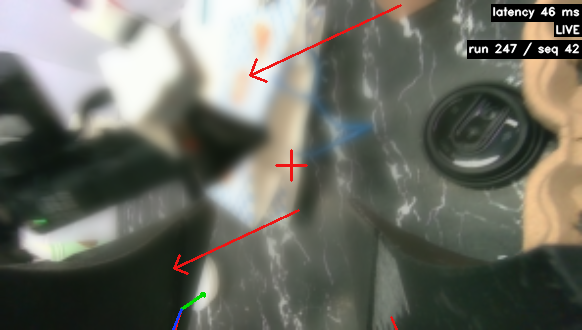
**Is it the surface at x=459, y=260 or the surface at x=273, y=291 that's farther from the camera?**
the surface at x=273, y=291

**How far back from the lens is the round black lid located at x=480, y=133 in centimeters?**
roughly 23.6 cm

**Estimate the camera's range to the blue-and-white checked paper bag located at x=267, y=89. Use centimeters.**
roughly 37.9 cm

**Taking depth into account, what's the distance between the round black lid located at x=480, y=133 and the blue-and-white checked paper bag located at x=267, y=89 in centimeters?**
roughly 24.3 cm

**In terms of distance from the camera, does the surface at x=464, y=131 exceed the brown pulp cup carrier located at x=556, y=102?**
yep

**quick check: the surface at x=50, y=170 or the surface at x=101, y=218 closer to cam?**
the surface at x=50, y=170

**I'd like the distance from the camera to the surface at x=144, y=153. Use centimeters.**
roughly 21.9 cm

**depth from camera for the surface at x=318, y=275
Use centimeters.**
roughly 35.7 cm

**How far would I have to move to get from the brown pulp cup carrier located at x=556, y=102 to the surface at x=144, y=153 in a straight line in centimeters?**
roughly 28.0 cm

